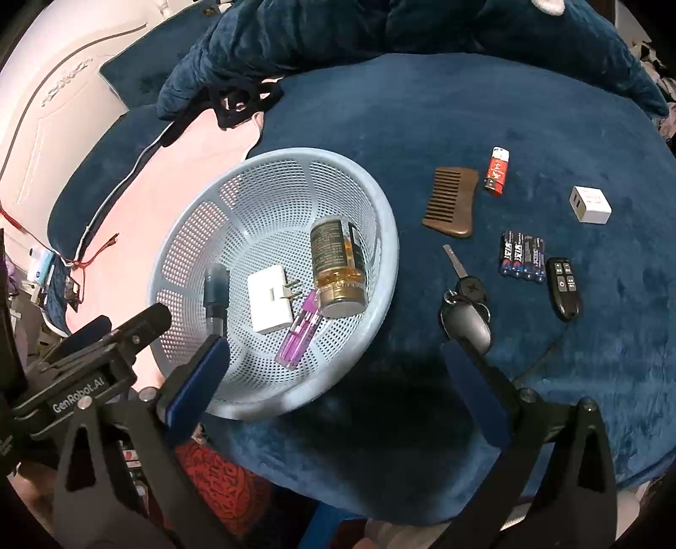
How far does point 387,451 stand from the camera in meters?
0.172

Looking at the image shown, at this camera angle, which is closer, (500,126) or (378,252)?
(378,252)

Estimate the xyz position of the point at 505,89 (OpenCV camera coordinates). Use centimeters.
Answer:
(31.4, -32.9, 31.0)

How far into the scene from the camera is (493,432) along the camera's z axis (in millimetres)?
60

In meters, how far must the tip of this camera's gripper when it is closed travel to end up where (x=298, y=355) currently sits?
0.108

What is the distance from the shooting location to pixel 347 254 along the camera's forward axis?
0.216 metres

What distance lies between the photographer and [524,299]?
0.187 meters

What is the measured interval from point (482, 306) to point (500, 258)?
5.6 cm

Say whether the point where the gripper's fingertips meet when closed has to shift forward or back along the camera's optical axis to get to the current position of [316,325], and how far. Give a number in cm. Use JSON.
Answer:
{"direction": "forward", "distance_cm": 10.3}

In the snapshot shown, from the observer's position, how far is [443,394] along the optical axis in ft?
0.588

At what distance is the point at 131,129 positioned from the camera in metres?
0.575

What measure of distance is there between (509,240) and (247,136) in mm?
461

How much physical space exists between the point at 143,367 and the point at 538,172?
58.1cm

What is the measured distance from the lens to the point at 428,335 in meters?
0.204

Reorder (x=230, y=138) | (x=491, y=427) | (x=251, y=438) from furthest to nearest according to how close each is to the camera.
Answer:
1. (x=230, y=138)
2. (x=251, y=438)
3. (x=491, y=427)

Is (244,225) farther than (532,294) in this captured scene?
Yes

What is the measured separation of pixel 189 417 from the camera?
0.068m

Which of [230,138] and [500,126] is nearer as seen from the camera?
[500,126]

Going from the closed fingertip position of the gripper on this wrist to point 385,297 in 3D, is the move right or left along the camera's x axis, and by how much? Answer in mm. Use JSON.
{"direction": "right", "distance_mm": 30}

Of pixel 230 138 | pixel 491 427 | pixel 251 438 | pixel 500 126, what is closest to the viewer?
pixel 491 427

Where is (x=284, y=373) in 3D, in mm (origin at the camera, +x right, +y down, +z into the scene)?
(-46, 96, 224)

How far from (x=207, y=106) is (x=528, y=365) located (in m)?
0.866

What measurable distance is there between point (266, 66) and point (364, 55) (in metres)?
0.249

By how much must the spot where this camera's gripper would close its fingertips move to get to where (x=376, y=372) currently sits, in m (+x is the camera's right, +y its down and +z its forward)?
(0.034, 0.051, 0.075)

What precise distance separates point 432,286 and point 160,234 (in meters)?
0.422

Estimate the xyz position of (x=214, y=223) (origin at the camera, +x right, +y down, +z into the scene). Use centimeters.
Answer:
(-14.6, -5.6, 29.0)

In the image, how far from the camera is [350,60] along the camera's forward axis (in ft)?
1.536
